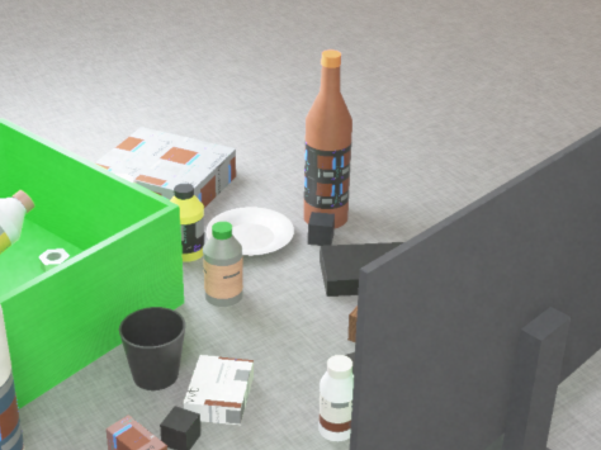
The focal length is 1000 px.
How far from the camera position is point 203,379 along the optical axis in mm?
1318

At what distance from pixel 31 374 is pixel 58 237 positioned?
375 mm

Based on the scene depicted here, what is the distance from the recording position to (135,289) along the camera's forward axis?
1403 mm

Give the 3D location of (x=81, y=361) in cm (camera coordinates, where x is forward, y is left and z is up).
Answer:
(137.3, 29.2, -18.2)

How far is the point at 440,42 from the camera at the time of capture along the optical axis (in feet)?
7.778

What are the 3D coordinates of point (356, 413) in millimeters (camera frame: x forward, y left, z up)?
(845, -47, -158)

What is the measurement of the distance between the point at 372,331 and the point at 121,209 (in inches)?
30.07

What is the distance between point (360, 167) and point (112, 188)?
537mm

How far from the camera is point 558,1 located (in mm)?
2631

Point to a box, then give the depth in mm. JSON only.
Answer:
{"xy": [173, 164], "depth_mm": 1732}

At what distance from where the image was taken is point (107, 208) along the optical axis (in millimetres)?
1513

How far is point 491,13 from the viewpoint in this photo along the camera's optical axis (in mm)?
2545

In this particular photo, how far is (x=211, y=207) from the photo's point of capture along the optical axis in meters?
1.728

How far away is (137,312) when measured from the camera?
135.1cm

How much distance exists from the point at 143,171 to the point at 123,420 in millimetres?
617
